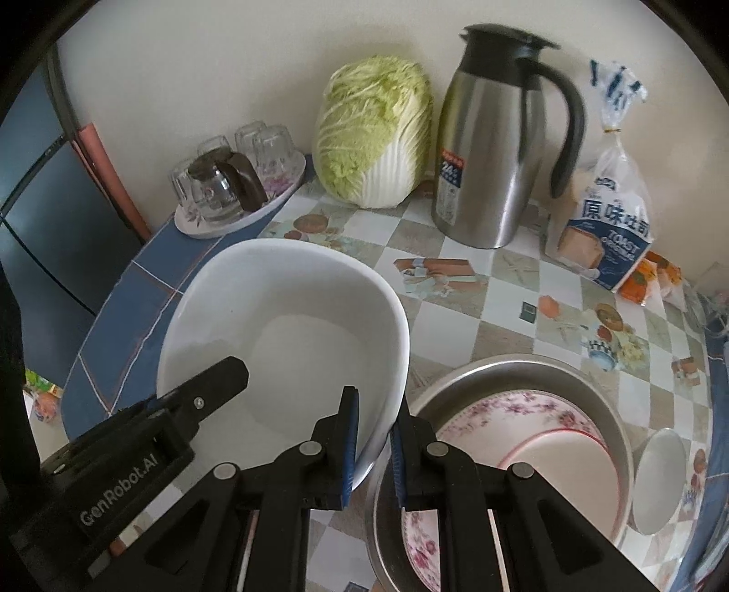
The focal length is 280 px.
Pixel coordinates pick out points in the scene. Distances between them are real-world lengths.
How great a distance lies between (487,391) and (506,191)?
8.57 inches

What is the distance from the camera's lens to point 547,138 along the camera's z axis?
28.1 centimetres

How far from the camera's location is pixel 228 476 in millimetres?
61

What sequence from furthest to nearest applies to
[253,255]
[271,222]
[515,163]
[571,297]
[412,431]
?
[271,222] → [571,297] → [515,163] → [253,255] → [412,431]

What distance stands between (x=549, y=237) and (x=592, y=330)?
0.443 feet

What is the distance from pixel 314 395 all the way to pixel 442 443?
0.307 feet

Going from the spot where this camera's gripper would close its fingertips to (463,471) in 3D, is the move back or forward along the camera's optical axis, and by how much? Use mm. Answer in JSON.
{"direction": "back", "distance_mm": 64}

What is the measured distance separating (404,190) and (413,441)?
1.058 feet

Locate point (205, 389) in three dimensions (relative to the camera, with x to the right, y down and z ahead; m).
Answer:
(-0.071, 0.030, 0.104)

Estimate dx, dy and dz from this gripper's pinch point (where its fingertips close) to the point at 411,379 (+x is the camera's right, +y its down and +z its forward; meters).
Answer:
(0.038, 0.018, 0.129)

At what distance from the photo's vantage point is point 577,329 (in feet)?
0.863

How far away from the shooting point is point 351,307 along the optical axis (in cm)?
13.5

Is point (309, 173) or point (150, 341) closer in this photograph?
point (150, 341)

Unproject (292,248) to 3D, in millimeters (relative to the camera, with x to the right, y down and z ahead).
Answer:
(-34, -32, 116)

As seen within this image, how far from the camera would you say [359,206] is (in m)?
0.383

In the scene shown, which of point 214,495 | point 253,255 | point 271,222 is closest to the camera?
point 214,495

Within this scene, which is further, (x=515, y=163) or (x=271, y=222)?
(x=271, y=222)

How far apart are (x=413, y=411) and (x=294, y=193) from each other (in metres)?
0.393

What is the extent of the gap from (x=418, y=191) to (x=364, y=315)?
1.113ft

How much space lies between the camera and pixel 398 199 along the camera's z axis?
34.4 cm

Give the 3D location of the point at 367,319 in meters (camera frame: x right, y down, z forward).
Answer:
(-0.001, -0.001, 0.133)

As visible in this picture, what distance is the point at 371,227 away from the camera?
36.0cm

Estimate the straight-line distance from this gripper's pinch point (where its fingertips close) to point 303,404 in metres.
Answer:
0.049

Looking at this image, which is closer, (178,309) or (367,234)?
(178,309)

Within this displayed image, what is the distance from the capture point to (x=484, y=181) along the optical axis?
257 mm

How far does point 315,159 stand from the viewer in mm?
308

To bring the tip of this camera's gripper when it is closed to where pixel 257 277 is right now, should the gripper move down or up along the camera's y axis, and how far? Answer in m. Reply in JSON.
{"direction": "up", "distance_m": 0.058}
